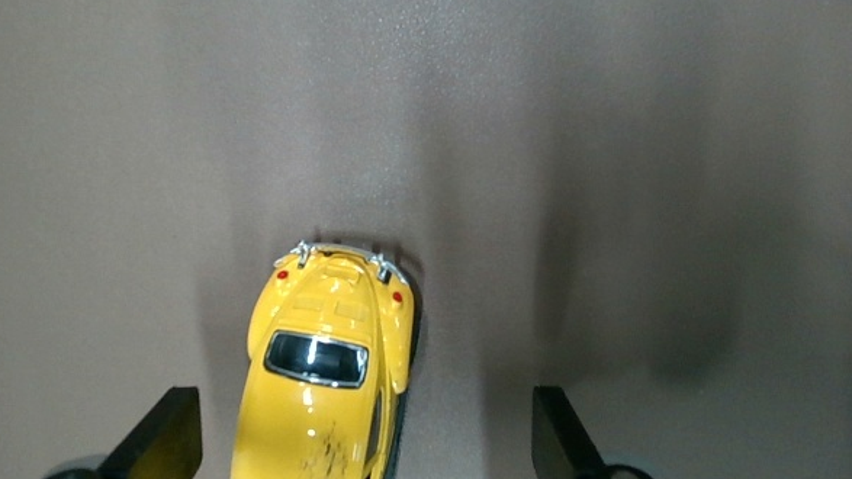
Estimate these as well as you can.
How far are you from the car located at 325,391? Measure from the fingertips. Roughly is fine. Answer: 0.03 m
